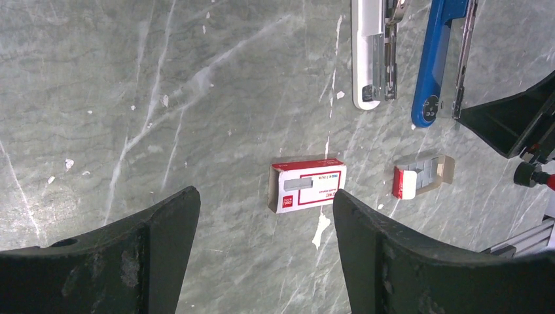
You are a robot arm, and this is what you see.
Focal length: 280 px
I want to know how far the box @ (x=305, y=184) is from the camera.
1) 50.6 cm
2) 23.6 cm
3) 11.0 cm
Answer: 2
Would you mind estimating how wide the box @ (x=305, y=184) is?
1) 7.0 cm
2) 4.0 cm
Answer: 2
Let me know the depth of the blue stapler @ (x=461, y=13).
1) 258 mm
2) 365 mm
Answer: 1
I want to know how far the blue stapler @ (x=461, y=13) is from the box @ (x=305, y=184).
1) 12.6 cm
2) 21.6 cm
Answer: 2
